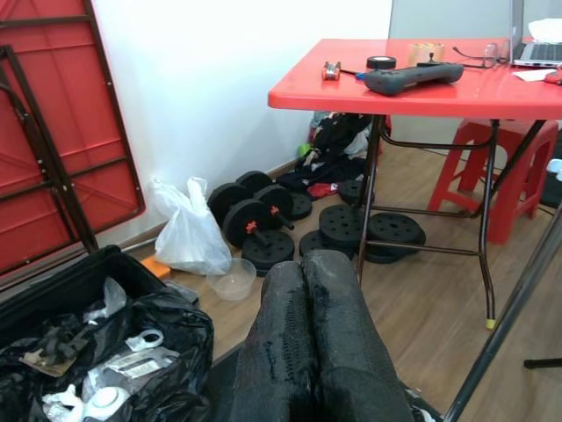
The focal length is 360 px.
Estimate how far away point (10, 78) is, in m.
0.884
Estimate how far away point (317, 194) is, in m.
1.725
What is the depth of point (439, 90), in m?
0.711
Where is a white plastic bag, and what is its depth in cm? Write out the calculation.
Location: (190, 243)
Opposite edges: (188, 179), (193, 271)
Size in the image = √((193 - 188)² + (271 - 179)²) = 92 px
Actual size ≈ 33.4 cm
Depth = focal length × actual size / size in the image = 360 × 33.4 / 92 = 130.7 cm
